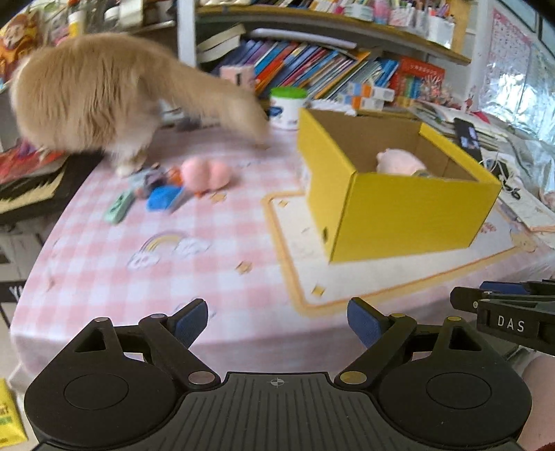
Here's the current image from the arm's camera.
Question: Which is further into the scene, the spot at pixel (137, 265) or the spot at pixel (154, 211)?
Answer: spot at pixel (154, 211)

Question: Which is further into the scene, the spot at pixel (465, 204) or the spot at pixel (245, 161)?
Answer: spot at pixel (245, 161)

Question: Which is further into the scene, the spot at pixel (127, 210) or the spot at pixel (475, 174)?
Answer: spot at pixel (127, 210)

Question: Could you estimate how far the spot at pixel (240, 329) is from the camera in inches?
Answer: 9.2

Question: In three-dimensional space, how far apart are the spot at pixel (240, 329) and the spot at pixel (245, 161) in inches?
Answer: 13.2

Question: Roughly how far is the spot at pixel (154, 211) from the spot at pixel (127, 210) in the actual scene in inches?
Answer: 2.0

